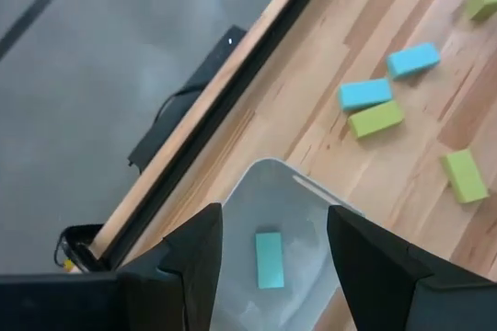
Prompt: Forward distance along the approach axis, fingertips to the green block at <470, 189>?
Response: 22.3 cm

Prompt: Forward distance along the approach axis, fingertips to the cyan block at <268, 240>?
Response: 19.7 cm

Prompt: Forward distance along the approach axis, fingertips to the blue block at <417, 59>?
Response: 30.7 cm

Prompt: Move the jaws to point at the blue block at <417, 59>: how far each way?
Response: 19.4 cm right; 5.7 cm up

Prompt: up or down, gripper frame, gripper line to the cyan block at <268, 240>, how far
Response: 14.0 cm down

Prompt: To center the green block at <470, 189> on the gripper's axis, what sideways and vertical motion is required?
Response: 24.1 cm right; 8.8 cm down

